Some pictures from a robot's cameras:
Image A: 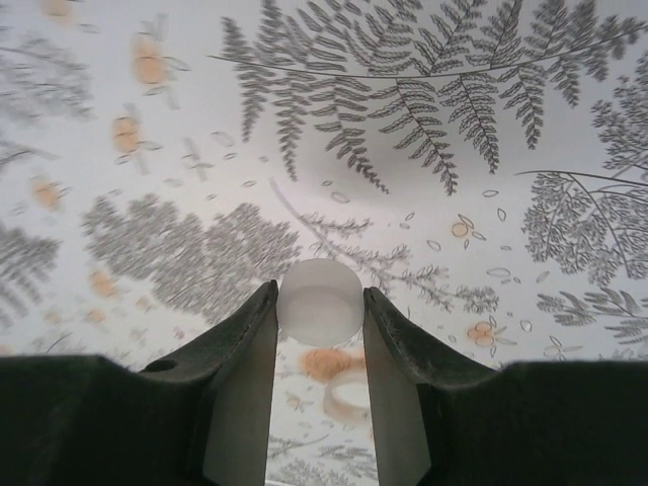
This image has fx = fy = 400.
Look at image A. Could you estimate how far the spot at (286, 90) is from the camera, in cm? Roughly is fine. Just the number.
17
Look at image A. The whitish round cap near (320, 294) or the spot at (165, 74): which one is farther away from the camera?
spot at (165, 74)
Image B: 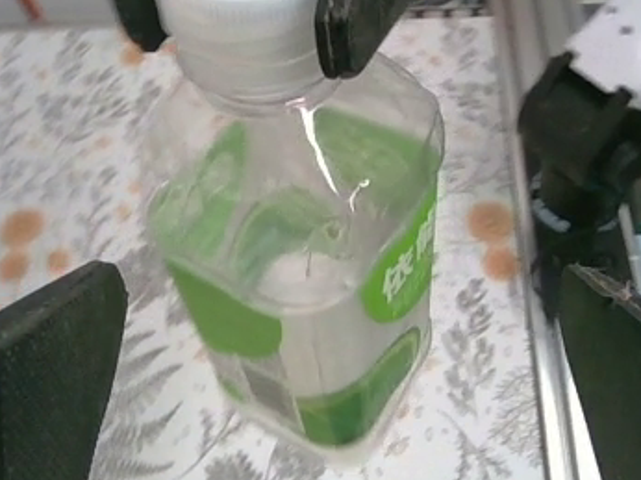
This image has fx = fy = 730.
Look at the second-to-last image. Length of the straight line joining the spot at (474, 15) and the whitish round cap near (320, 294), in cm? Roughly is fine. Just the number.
12
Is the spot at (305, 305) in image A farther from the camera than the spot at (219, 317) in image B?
no
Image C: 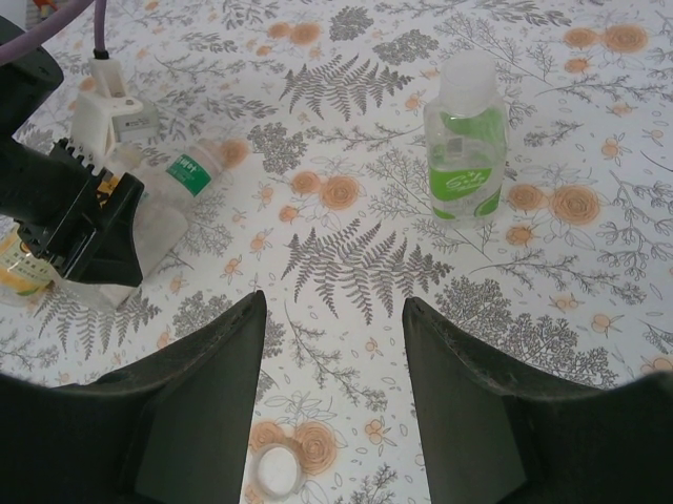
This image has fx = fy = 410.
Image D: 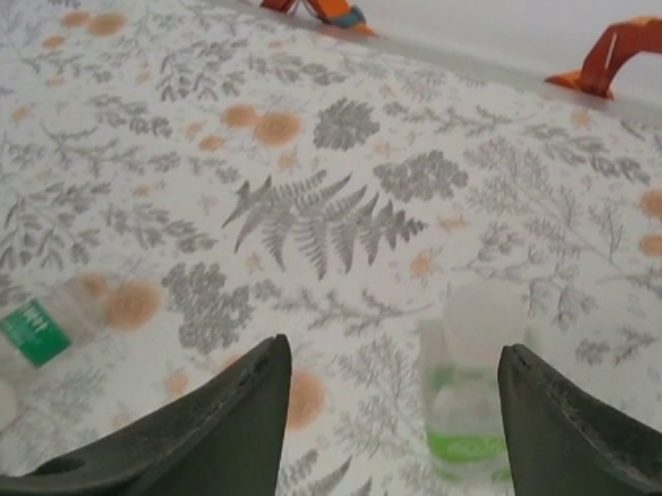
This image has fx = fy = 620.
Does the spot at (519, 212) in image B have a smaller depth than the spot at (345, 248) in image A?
no
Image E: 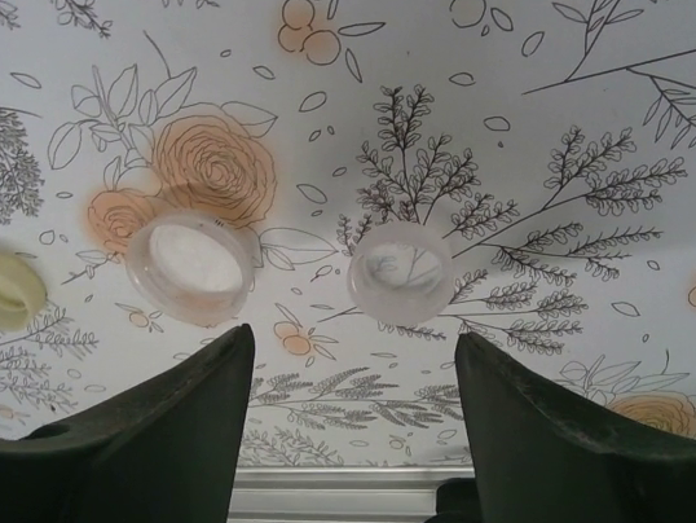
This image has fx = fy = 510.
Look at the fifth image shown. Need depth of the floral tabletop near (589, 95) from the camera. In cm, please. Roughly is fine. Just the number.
13
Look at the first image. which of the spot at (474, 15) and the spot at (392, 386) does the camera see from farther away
spot at (474, 15)
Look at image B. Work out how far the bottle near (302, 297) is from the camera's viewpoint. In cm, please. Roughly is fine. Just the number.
14
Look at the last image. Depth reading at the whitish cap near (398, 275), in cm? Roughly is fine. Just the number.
17
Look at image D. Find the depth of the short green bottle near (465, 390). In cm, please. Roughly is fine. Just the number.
25
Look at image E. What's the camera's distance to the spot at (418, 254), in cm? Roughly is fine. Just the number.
16
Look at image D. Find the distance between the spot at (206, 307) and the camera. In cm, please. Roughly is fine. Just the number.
46
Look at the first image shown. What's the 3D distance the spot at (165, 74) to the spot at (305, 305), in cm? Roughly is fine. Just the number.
12
